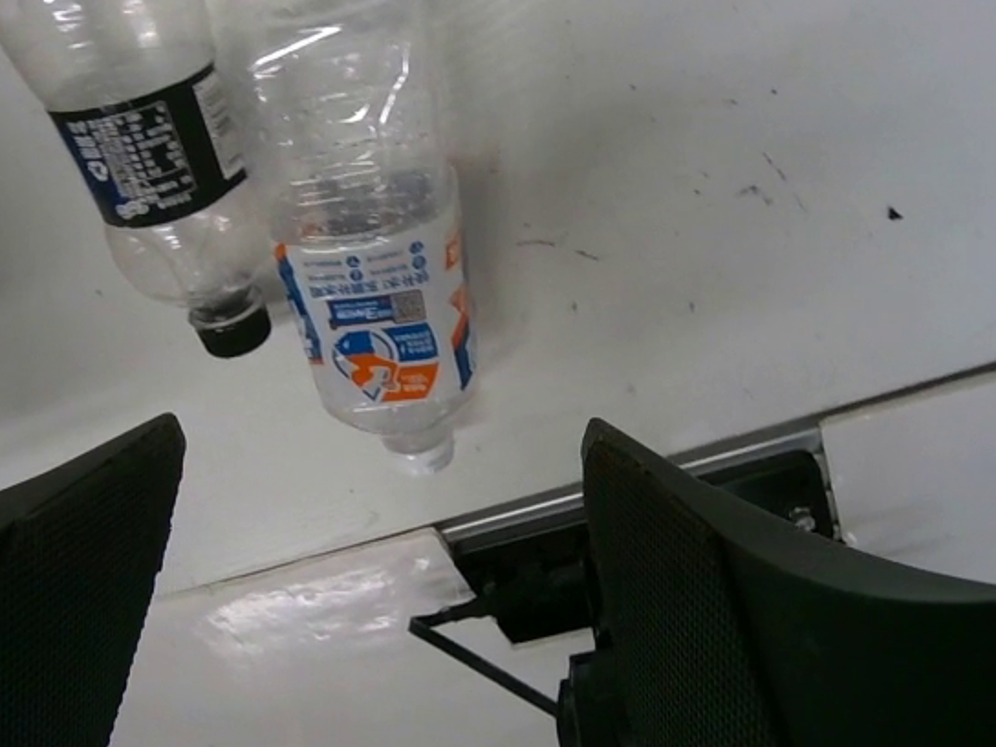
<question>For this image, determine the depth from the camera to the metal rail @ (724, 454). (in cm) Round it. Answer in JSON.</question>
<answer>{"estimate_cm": 36}</answer>
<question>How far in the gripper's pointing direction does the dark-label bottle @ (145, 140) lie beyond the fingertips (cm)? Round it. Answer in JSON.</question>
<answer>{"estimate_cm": 11}</answer>
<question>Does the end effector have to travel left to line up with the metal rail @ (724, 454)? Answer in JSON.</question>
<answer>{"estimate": false}</answer>
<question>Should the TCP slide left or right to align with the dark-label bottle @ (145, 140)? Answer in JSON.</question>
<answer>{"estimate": "left"}</answer>
